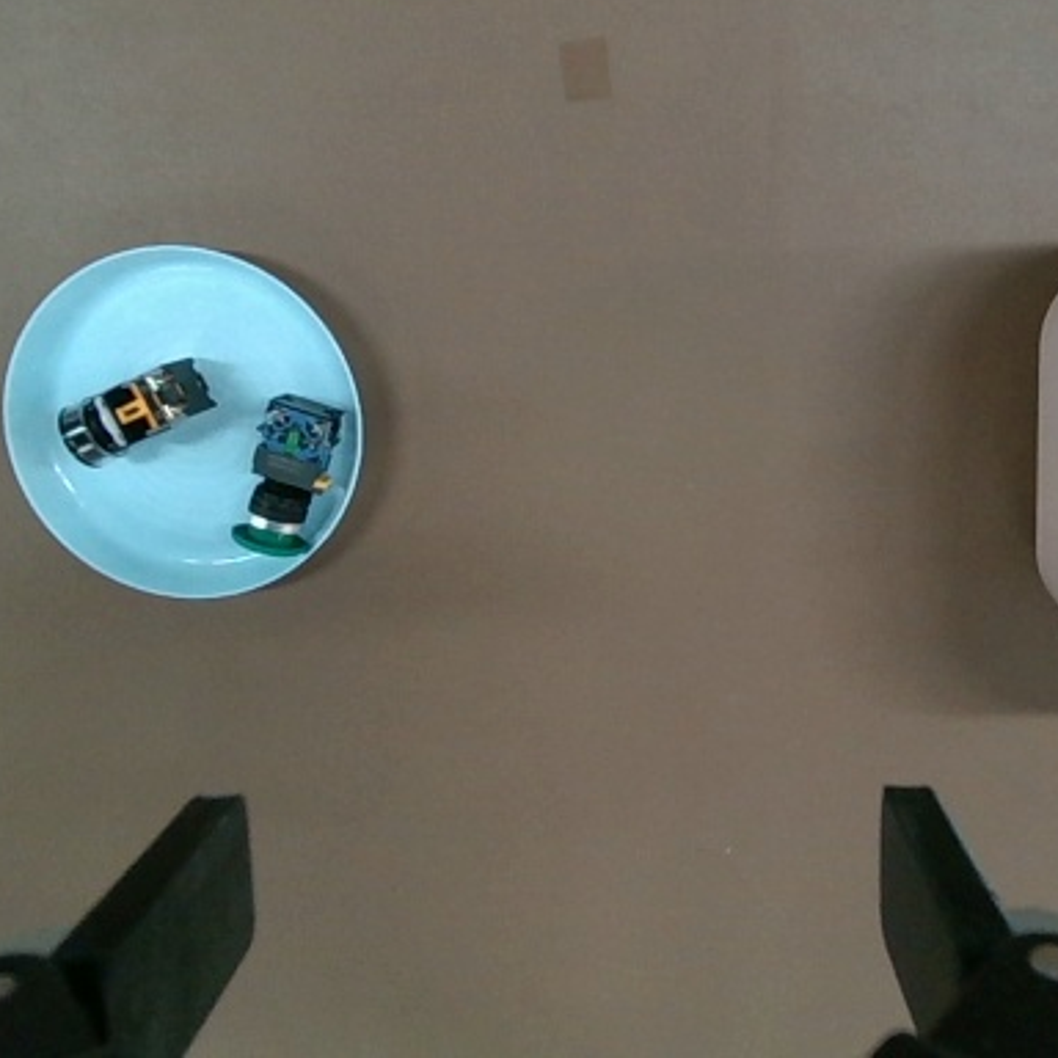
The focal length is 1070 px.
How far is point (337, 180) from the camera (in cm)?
54.3
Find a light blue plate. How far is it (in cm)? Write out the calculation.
Location: (144, 519)
Opposite edges: (63, 542), (303, 303)
Size in pixels = √((303 - 63)² + (542 - 303)²) = 339 px
True size ≈ 18.1 cm
Distance from the camera = focal length × true size / size in pixels = 1070 × 18.1 / 339 = 57.1 cm
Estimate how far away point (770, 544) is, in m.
0.575
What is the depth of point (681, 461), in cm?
56.7
